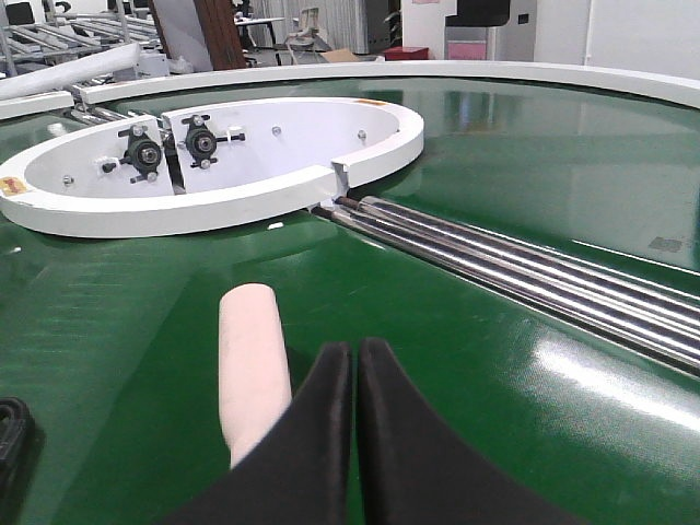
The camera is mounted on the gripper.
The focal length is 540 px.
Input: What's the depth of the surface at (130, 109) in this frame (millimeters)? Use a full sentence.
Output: The camera sees the surface at (130, 109) at a depth of 1380 millimeters.
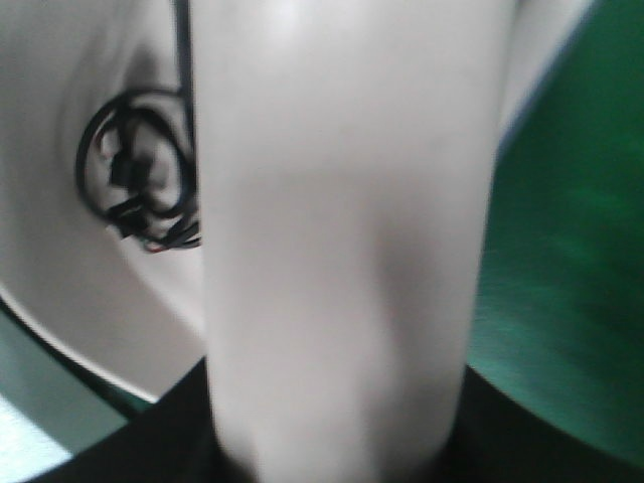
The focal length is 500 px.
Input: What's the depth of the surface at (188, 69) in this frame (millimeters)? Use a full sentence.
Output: The camera sees the surface at (188, 69) at a depth of 197 millimeters.
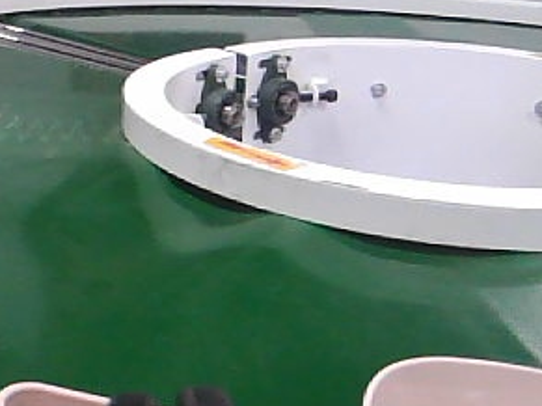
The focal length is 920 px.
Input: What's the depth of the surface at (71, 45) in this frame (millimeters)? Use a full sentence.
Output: The camera sees the surface at (71, 45) at a depth of 1218 millimeters.
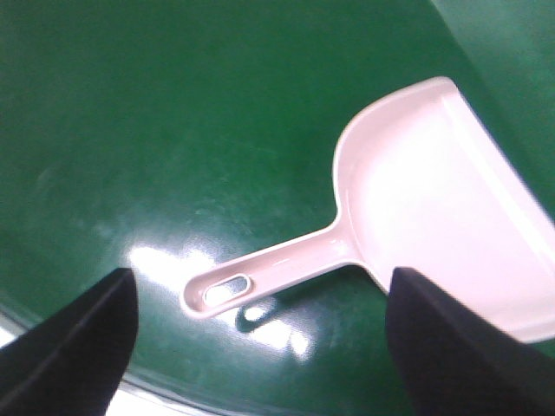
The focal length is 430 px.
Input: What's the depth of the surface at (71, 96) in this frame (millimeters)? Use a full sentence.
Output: The camera sees the surface at (71, 96) at a depth of 471 millimeters.
